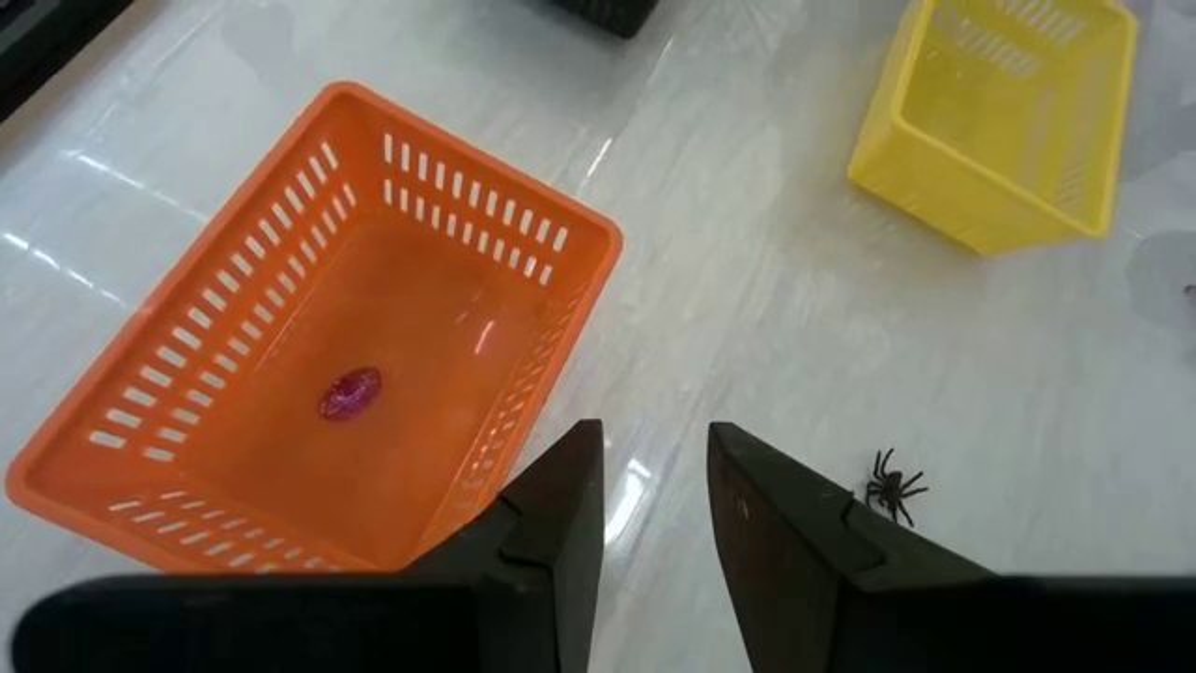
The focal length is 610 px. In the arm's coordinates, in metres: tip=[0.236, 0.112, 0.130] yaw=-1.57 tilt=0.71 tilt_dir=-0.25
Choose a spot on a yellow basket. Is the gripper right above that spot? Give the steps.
Yellow basket: pixel (991, 137)
Where the gripper would land: (560, 503)
Gap right in the image ≈ 0.241 m
Gap up in the image ≈ 0.203 m
Image right, in the arm's axes = (cos(yaw), sin(yaw)) = (cos(-1.57), sin(-1.57)) = (0.001, -1.000)
Image up, in the arm's axes = (-sin(yaw), cos(yaw)) = (1.000, 0.001)
Move = gap right * image right + gap up * image up = 0.241 * (0.001, -1.000) + 0.203 * (1.000, 0.001) = (0.203, -0.241) m
New position = tip + move = (0.236, 0.112) + (0.203, -0.241) = (0.439, -0.129) m
Distance to move = sqrt(0.203^2 + (-0.241)^2) = 0.315 m
Lined up (within 0.02 m)? 0.315 >= 0.02, so no
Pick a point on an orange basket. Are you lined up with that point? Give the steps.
Orange basket: pixel (288, 430)
Where the gripper would land: (560, 503)
Gap right in the image ≈ -0.100 m
Gap up in the image ≈ 0.024 m
Image right, in the arm's axes = (cos(yaw), sin(yaw)) = (cos(-1.57), sin(-1.57)) = (0.001, -1.000)
Image up, in the arm's axes = (-sin(yaw), cos(yaw)) = (1.000, 0.001)
Move = gap right * image right + gap up * image up = -0.100 * (0.001, -1.000) + 0.024 * (1.000, 0.001) = (0.024, 0.100) m
New position = tip + move = (0.236, 0.112) + (0.024, 0.100) = (0.260, 0.212) m
Distance to move = sqrt(0.024^2 + 0.100^2) = 0.103 m
Lined up (within 0.02 m)? 0.103 >= 0.02, so no
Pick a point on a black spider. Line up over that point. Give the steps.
Black spider: pixel (890, 492)
Where the gripper would land: (560, 503)
Gap right in the image ≈ 0.146 m
Gap up in the image ≈ 0.006 m
Image right, in the arm's axes = (cos(yaw), sin(yaw)) = (cos(-1.57), sin(-1.57)) = (0.001, -1.000)
Image up, in the arm's axes = (-sin(yaw), cos(yaw)) = (1.000, 0.001)
Move = gap right * image right + gap up * image up = 0.146 * (0.001, -1.000) + 0.006 * (1.000, 0.001) = (0.006, -0.146) m
New position = tip + move = (0.236, 0.112) + (0.006, -0.146) = (0.242, -0.034) m
Distance to move = sqrt(0.006^2 + (-0.146)^2) = 0.146 m
Lined up already (within 0.02 m)? 0.146 >= 0.02, so no
